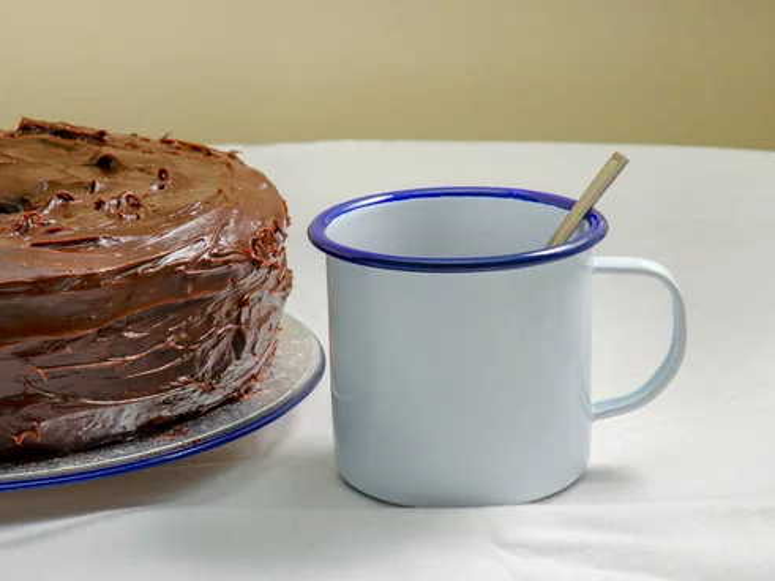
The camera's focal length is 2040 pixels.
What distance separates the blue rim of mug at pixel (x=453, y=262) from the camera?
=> 0.568 meters
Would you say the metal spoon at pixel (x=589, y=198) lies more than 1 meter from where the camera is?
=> no
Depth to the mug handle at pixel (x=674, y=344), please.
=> 0.627 meters
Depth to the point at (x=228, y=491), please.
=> 0.620 meters
